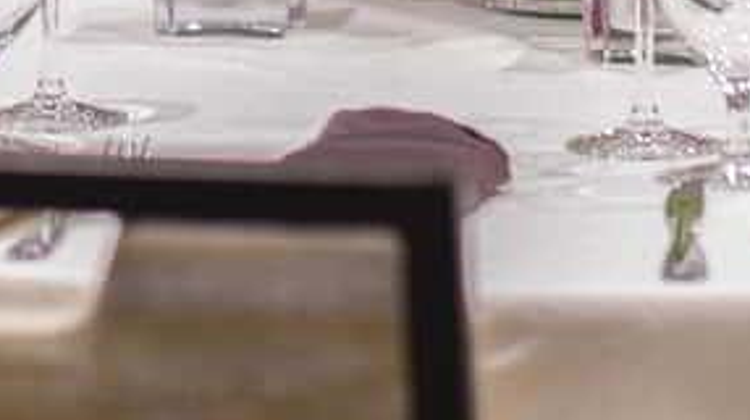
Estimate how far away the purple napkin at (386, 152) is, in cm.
331.0
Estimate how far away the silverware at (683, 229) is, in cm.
316.7
